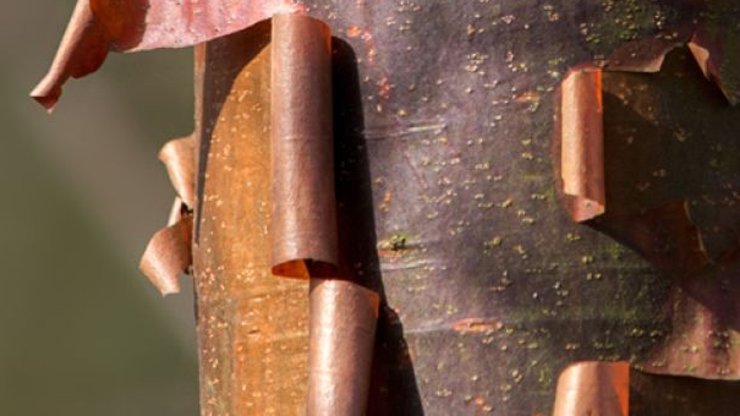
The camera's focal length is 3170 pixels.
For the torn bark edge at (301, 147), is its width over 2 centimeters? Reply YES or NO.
NO.
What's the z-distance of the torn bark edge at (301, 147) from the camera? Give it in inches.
18.2 inches.
